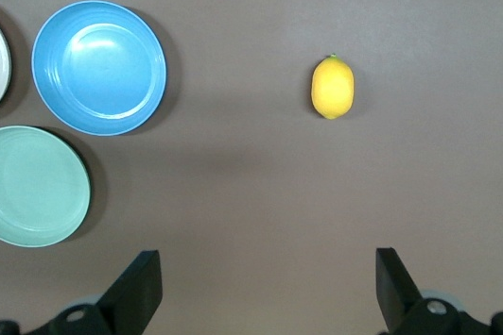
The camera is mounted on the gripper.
Query: Does the width of the lemon seen at [332, 77] exceed 2 cm?
Result: yes
Query: how far away is the blue plate seen at [98, 58] from the camera in this shot
In cm, please.
Result: 54.7 cm
Query: I'd like the real length of the lemon seen at [332, 77], please. In cm, please.
Result: 9.1 cm
